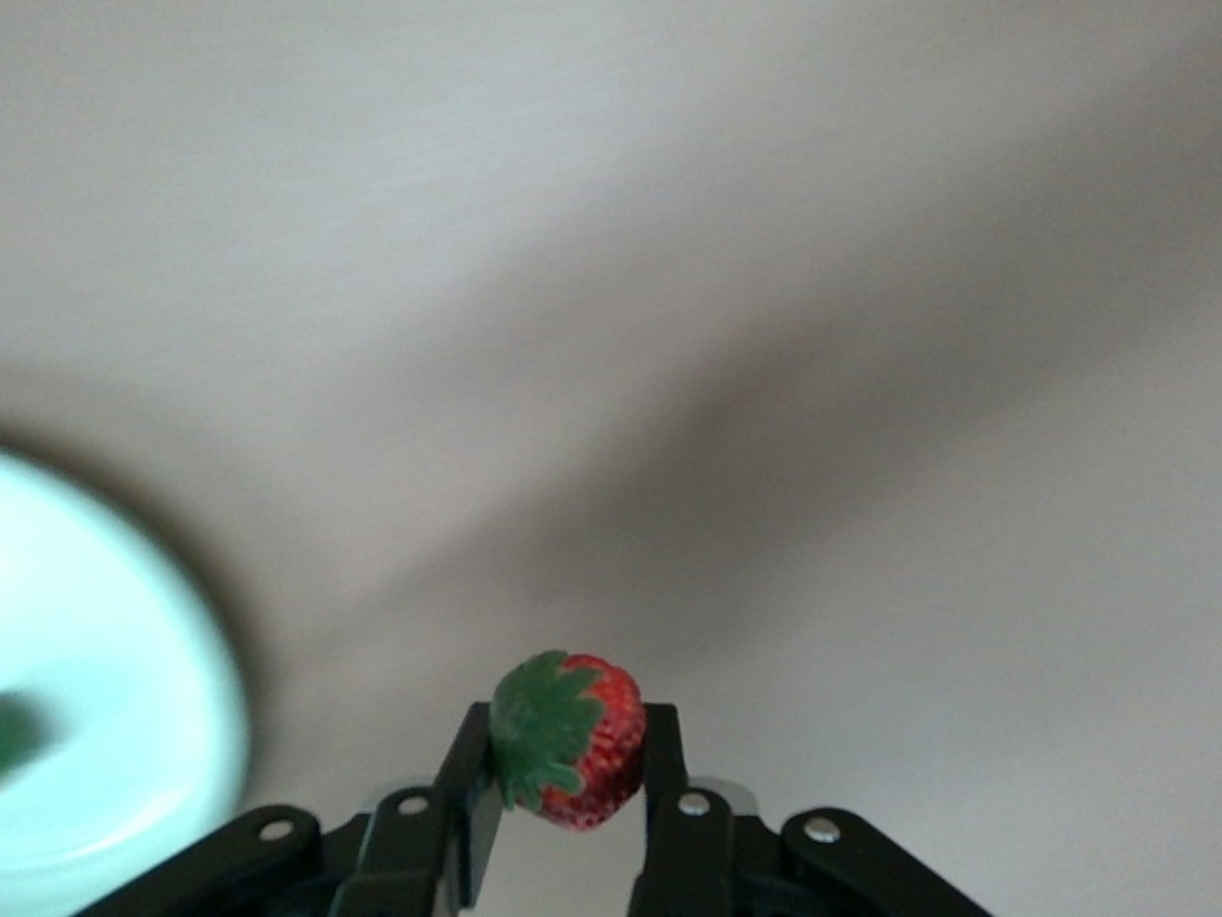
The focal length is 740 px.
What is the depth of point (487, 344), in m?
0.23
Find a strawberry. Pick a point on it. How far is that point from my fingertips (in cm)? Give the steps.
Where the fingertips would meet: at (570, 746), depth ≈ 16.4 cm
Strawberry: at (569, 740), depth ≈ 13.6 cm
Ahead = object depth - fingertip depth = 13.6 - 16.4 = -2.8 cm
Right of the fingertips ≈ 0.2 cm
Down from the fingertips ≈ -1.2 cm
Total distance = √(ahead² + right² + down²) = √((-2.8)² + 0.2² + (-1.2)²) = 3.1 cm
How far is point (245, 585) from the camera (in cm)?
25.4
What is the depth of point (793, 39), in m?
0.21
